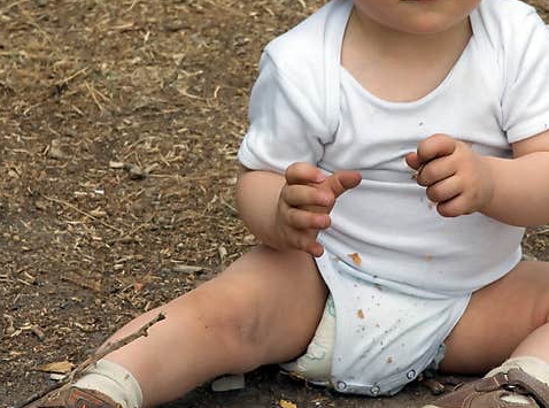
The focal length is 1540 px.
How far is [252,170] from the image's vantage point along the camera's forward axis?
2.72 meters

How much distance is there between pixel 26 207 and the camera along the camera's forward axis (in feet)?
11.3

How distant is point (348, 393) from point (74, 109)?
1.38 m

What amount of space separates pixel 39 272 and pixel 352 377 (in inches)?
30.4

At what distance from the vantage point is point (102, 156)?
12.0ft

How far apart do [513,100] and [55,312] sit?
3.35 feet

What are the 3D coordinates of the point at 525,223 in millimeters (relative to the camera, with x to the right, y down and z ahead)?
(428, 33, 2617)

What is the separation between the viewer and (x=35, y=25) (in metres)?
4.29

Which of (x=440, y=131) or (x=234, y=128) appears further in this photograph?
(x=234, y=128)

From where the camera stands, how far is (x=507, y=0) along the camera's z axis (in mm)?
2725

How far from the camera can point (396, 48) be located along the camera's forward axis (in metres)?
2.67

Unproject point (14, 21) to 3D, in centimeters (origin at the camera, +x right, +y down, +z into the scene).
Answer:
(-73, -51, 432)

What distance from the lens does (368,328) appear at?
107 inches

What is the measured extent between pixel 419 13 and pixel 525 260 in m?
0.58

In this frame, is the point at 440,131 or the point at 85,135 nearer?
the point at 440,131

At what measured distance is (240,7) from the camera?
172 inches

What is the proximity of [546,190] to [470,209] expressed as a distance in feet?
0.61

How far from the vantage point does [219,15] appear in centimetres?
432

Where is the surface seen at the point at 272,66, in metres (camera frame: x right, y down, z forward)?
(0.00, -0.24, 2.68)

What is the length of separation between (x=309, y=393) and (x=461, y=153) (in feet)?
1.97
